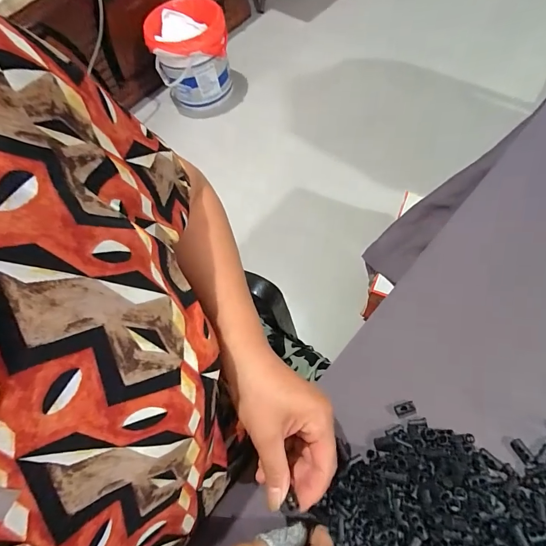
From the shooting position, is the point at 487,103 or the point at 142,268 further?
the point at 487,103

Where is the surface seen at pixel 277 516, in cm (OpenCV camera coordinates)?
(0.4, 21.6, 30.8)

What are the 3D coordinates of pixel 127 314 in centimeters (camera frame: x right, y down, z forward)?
(-8.5, 2.4, 20.7)

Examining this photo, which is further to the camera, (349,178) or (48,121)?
(349,178)

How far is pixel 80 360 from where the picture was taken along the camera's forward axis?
19.4 centimetres

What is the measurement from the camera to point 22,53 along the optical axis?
0.591ft

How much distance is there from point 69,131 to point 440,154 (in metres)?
1.580

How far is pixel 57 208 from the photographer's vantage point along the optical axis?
6.83 inches

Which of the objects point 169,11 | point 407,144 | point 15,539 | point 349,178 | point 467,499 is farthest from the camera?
point 407,144

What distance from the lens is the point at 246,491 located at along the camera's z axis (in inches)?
12.47

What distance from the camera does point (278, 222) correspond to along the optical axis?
1.030 meters

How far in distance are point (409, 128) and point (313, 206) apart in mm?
776

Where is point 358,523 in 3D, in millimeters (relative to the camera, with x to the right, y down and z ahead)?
(72, 210, 292)

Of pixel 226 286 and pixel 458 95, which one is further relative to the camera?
pixel 458 95

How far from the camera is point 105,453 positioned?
0.690 ft

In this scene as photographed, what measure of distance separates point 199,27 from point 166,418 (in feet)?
4.821

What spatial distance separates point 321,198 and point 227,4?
3.976 feet

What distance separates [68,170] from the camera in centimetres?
19.5

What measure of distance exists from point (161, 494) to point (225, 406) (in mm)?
90

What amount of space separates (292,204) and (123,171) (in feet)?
2.869

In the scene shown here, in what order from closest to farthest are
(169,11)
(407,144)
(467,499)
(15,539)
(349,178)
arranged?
(15,539)
(467,499)
(349,178)
(169,11)
(407,144)

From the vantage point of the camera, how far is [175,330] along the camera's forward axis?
0.757 ft

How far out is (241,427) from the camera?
34.8 cm
